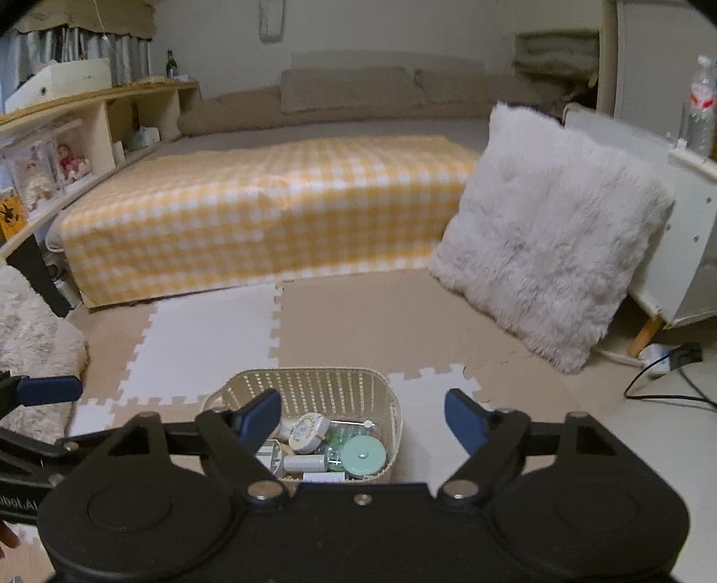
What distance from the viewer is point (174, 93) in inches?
46.79

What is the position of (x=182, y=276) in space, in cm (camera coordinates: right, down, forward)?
(-38.8, -7.2, 62.6)

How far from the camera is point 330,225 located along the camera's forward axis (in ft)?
1.971

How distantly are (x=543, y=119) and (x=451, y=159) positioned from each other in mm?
221

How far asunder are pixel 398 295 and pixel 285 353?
0.780ft

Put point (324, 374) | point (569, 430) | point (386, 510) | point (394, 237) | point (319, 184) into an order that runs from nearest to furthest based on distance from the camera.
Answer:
point (386, 510) → point (569, 430) → point (324, 374) → point (319, 184) → point (394, 237)

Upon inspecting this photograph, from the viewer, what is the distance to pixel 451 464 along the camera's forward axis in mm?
359

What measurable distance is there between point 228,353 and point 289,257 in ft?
0.747

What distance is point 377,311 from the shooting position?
59.5cm

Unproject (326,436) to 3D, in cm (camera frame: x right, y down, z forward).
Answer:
(-4.8, 14.9, 37.6)

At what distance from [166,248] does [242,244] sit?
162 mm

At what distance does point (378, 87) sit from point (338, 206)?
1.315m

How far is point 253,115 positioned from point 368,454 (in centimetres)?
158.8

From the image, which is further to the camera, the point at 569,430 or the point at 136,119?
the point at 136,119

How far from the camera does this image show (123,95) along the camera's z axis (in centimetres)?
74.5

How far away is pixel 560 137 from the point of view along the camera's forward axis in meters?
0.402

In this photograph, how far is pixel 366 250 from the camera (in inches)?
26.13

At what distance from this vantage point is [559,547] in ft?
0.112

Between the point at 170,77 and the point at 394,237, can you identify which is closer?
the point at 394,237

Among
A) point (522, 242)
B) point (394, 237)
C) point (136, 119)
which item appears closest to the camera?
point (522, 242)

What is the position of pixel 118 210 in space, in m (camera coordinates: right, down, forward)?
(-0.492, -0.200, 0.507)

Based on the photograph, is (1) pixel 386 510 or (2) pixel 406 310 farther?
(2) pixel 406 310

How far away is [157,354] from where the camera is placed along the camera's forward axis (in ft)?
1.680
